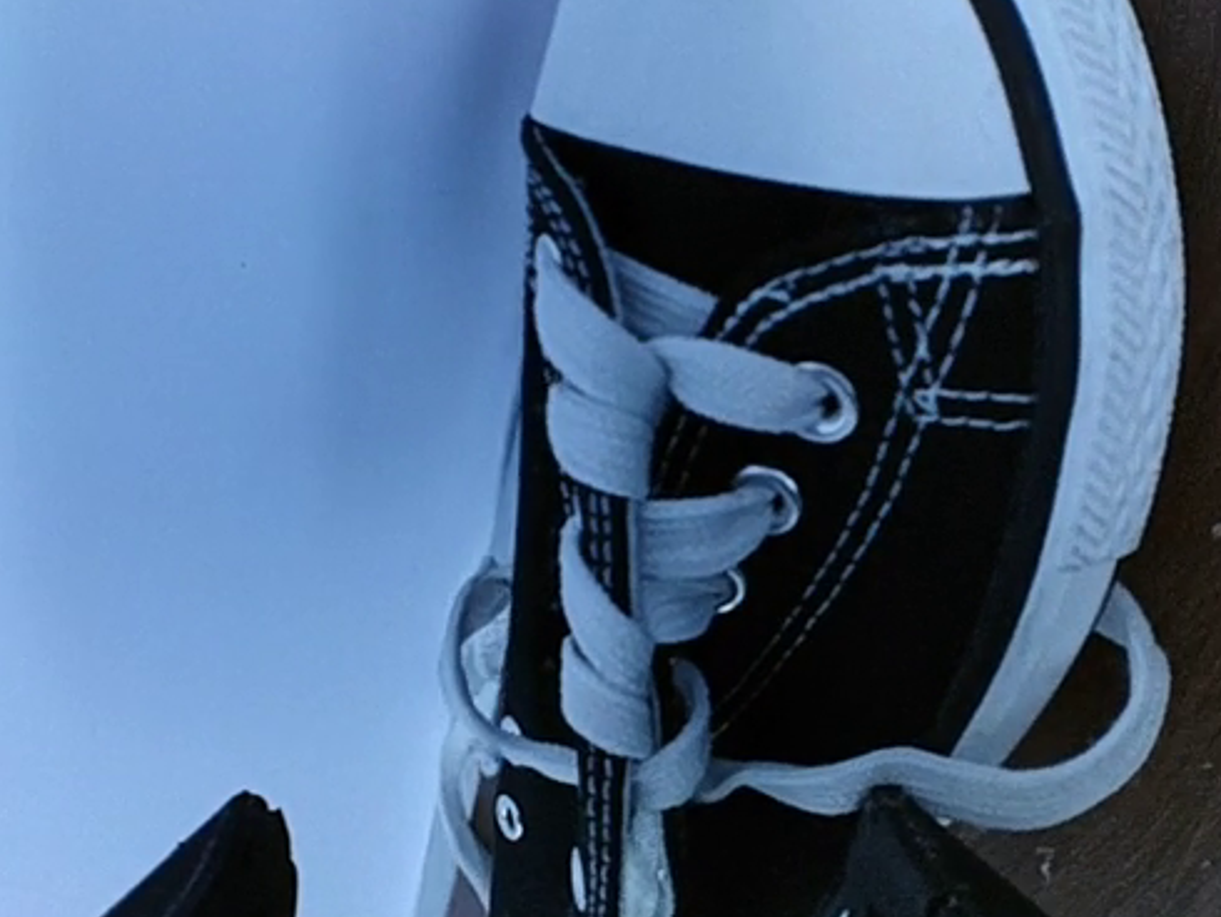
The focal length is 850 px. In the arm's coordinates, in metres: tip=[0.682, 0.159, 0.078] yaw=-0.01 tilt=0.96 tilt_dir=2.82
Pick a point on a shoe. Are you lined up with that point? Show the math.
Shoe: pixel (850, 370)
Going straight down, the gripper lands at: (592, 831)
Gap right in the image ≈ 0.021 m
Gap up in the image ≈ 0.057 m
Image right, in the arm's axes = (cos(yaw), sin(yaw)) = (cos(-0.01), sin(-0.01)) = (1.000, -0.010)
Image up, in the arm's axes = (-sin(yaw), cos(yaw)) = (0.010, 1.000)
Move = gap right · image right + gap up · image up = 0.021 · (1.000, -0.010) + 0.057 · (0.010, 1.000) = (0.022, 0.057) m
Goal = tip + move = (0.682, 0.159) + (0.022, 0.057) = (0.704, 0.216) m
Distance to move = √(0.022² + 0.057²) = 0.061 m
Lined up (within 0.02 m)? 0.061 ≥ 0.02, so no
